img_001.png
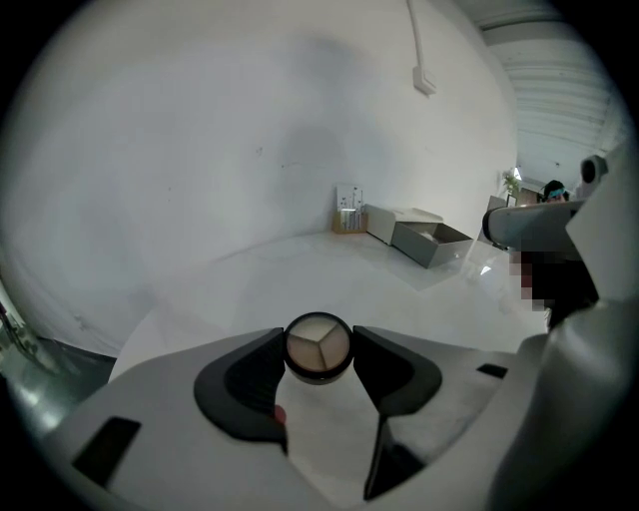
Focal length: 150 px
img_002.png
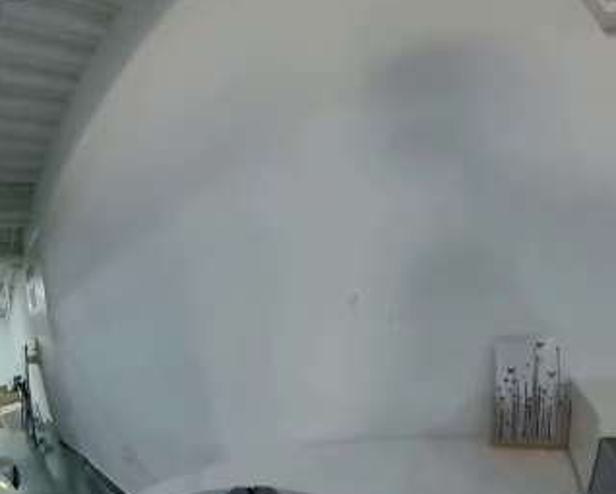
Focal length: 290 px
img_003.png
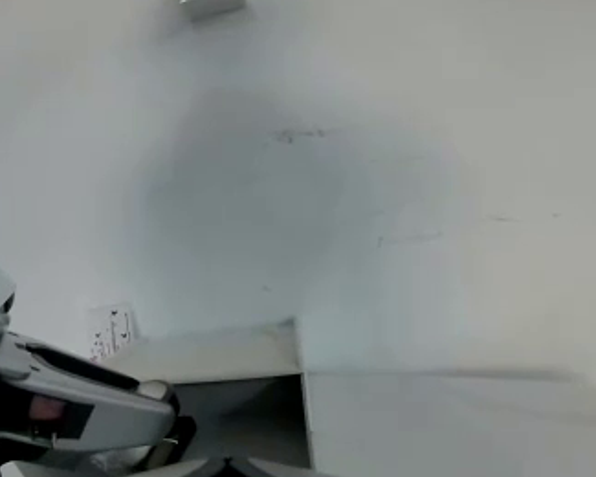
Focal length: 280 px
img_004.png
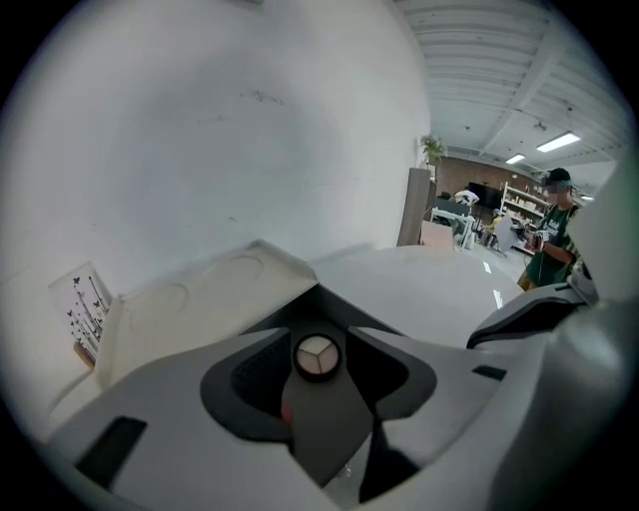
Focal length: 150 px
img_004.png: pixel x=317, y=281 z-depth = 0.17 m
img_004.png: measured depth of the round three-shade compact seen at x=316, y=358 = 0.14 m
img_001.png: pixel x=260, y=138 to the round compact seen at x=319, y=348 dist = 0.42 m
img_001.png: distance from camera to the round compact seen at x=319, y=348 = 0.09 m
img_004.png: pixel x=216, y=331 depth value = 0.11 m
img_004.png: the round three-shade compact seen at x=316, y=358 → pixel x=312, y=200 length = 0.28 m
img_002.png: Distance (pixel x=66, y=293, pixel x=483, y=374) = 1.93 m
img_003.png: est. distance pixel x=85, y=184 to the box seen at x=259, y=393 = 0.40 m
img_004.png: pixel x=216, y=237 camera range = 0.20 m
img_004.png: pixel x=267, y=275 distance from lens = 0.17 m
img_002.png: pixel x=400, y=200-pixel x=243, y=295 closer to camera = pixel x=400, y=200
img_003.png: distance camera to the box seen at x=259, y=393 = 0.24 m
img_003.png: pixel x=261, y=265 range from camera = 0.36 m
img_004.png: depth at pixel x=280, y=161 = 0.23 m
